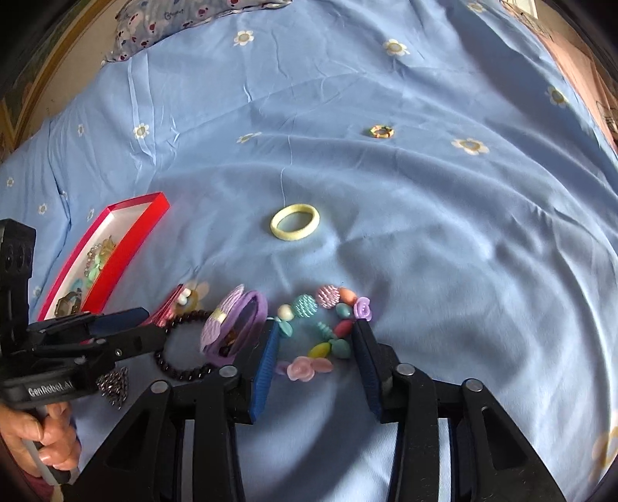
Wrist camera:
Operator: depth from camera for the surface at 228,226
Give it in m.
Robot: ~0.208 m
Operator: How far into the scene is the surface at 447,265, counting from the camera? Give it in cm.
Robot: ~12.0 cm
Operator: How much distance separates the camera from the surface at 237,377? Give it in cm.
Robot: ~7.3 cm
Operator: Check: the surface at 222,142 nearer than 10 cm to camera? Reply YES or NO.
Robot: NO
